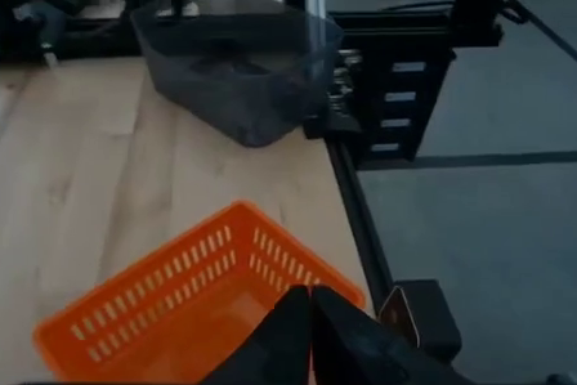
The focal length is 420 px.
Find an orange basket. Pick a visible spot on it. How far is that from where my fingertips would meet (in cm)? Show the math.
Where the fingertips would meet: pixel (315, 309), depth ≈ 11.0 cm
Orange basket: pixel (164, 321), depth ≈ 29.1 cm
Ahead = object depth − fingertip depth = 29.1 − 11.0 = 18.1 cm
Right of the fingertips ≈ -8.9 cm
Down from the fingertips ≈ 4.0 cm
Straight-line distance = √(ahead² + right² + down²) = √(18.1² + (-8.9)² + 4.0²) = 20.6 cm
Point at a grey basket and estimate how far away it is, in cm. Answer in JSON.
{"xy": [241, 58], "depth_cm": 54.6}
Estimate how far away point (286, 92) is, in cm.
40.5
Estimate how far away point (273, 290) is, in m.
0.31
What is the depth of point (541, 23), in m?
2.79
